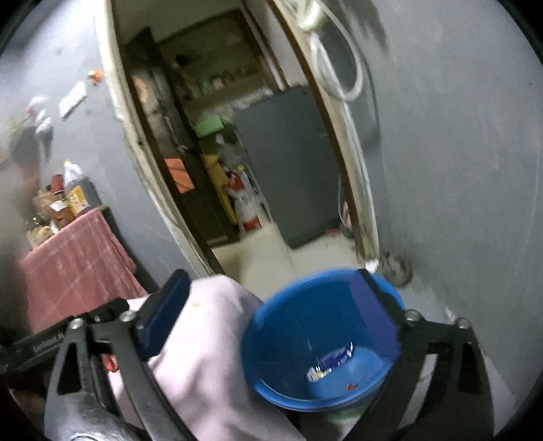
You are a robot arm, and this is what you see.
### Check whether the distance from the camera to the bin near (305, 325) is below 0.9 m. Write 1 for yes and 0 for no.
1

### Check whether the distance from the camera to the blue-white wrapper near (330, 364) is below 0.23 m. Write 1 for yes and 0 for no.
0

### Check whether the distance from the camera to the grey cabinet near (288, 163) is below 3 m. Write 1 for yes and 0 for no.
1

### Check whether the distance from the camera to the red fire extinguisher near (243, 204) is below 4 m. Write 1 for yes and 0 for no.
1

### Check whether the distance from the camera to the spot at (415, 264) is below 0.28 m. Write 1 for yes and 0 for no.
0

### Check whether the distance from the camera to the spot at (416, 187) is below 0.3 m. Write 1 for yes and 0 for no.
0

